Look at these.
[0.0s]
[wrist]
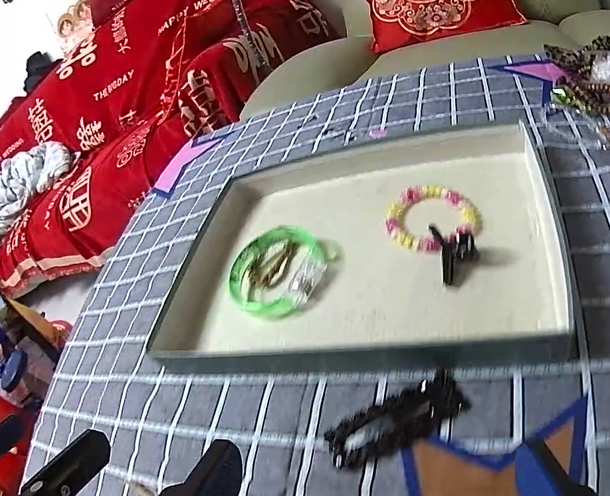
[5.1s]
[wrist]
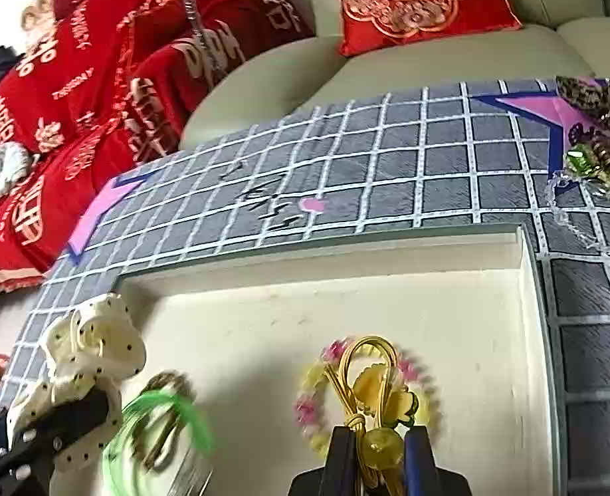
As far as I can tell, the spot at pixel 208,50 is 0.901 m from the camera.
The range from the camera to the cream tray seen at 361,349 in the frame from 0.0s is 0.211 m.
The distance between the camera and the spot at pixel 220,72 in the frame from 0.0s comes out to 0.992 m.
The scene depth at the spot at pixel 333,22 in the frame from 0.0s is 1.578 m.
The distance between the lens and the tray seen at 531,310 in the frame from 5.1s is 0.170 m.
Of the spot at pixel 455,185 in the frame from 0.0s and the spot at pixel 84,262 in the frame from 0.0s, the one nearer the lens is the spot at pixel 455,185 in the frame from 0.0s.
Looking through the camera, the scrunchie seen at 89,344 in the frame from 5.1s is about 0.172 m away.
